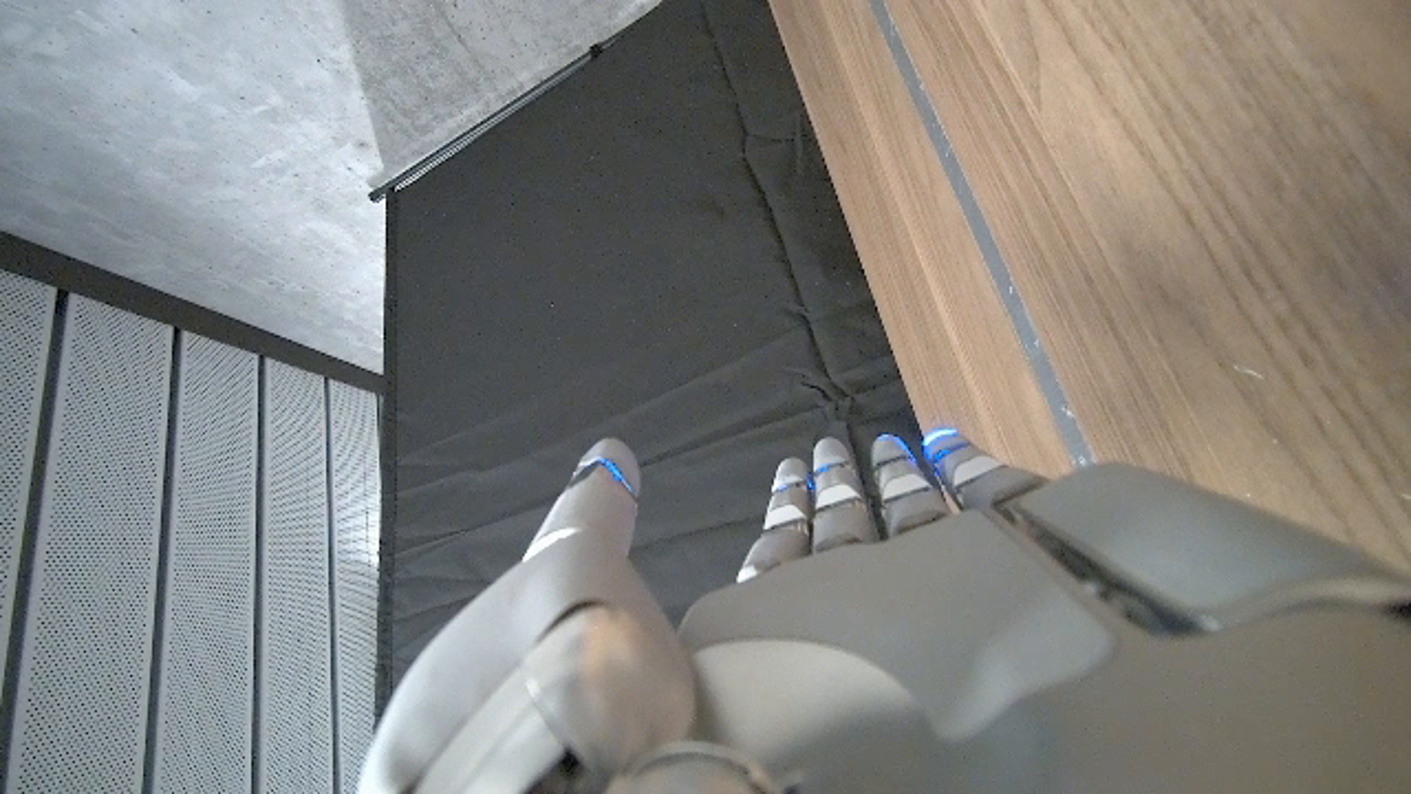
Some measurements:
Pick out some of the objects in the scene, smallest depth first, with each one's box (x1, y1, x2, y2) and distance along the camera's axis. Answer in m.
1. wooden panel: [774, 0, 1069, 474]; 0.348 m
2. black fabric curtain: [384, 0, 917, 677]; 0.784 m

